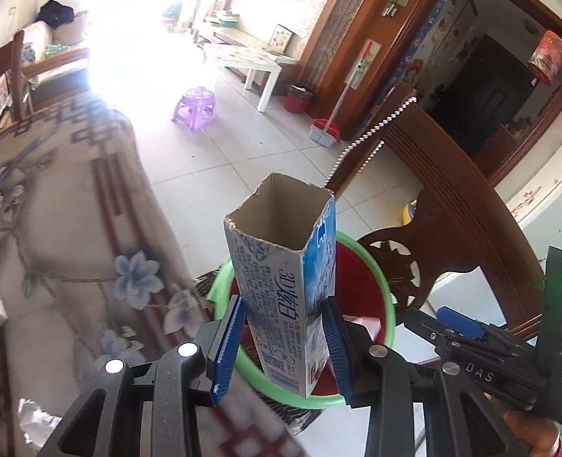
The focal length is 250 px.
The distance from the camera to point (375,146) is 375 millimeters.
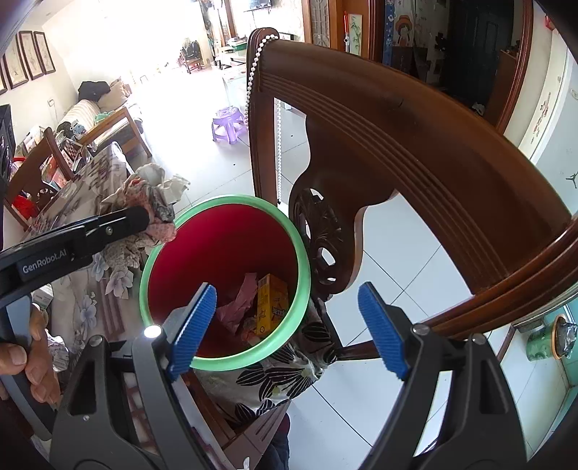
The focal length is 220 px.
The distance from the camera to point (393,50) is 1386 millimeters.
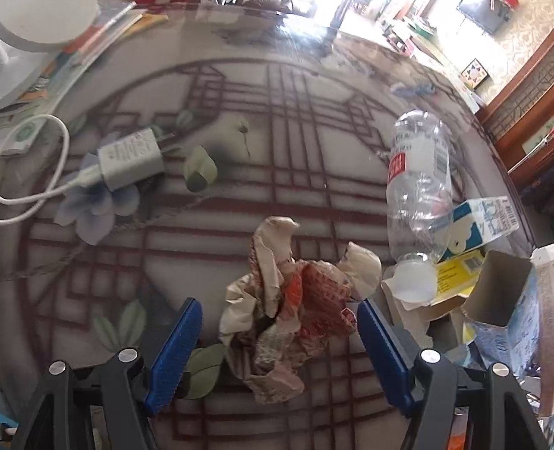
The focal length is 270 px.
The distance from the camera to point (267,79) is 258 millimeters.
